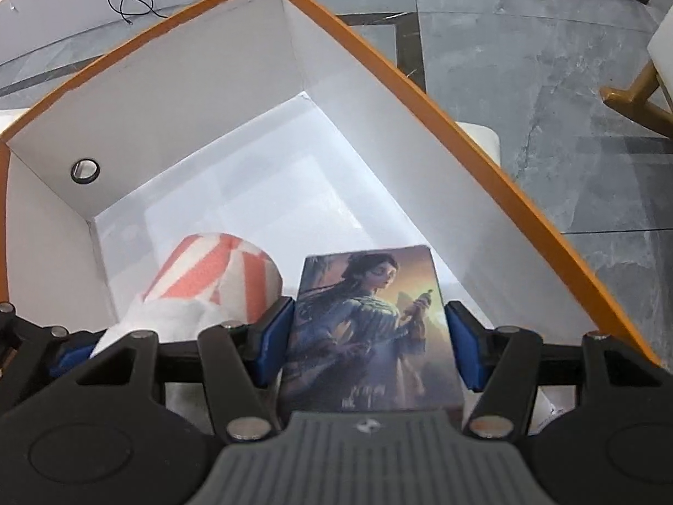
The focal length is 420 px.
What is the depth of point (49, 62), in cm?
113.4
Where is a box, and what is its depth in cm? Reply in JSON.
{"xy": [247, 116], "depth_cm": 30.7}
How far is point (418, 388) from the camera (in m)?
0.11
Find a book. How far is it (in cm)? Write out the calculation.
Location: (370, 343)
Edge pixels: (290, 333), (449, 334)
Size in the image = √((449 - 290)² + (334 - 333)²) = 159 px
Physical size ≈ 4.7 cm
Distance = focal length · physical size / size in the image = 420 · 4.7 / 159 = 12.4 cm
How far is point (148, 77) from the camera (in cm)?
22.8
